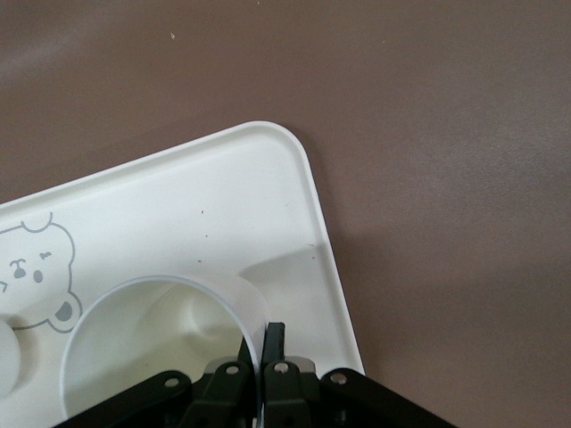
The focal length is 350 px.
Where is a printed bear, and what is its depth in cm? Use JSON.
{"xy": [37, 256], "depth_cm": 26.1}
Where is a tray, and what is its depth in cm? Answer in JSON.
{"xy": [223, 202], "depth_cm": 23.2}
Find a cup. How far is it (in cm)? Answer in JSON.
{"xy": [153, 325], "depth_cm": 18.5}
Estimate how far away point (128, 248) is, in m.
0.25
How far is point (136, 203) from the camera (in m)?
0.24
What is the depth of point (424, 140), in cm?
21.2
